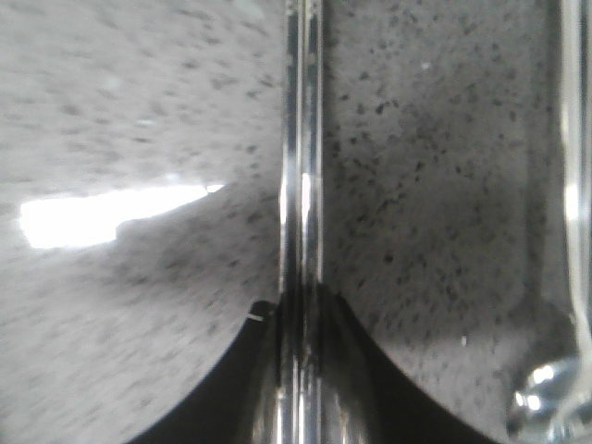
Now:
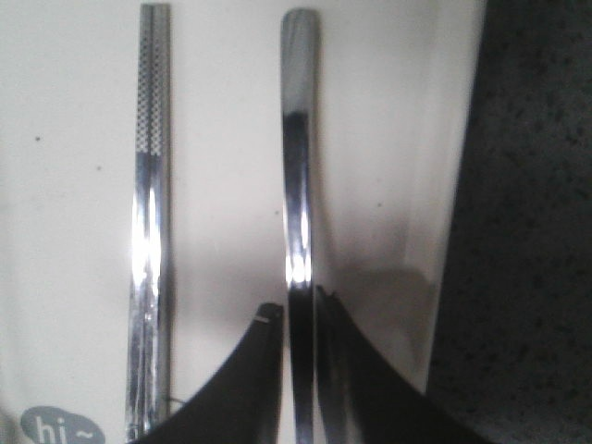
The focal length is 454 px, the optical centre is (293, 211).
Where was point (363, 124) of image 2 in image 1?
out of view
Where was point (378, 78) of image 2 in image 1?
out of view
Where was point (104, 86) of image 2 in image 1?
out of view
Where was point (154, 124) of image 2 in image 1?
out of view
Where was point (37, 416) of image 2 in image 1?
out of view
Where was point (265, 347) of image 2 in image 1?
on the gripper
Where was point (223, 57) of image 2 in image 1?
out of view
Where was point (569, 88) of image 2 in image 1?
out of view
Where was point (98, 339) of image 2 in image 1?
out of view
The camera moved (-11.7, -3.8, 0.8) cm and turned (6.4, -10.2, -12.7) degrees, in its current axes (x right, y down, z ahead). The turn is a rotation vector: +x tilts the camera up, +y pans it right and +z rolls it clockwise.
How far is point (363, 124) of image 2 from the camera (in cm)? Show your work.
In image 1: out of view, so can't triangulate
Depth by eye ≈ 12.2 cm
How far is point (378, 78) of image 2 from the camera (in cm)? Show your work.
In image 1: out of view, so can't triangulate
Depth by eye ≈ 12.0 cm
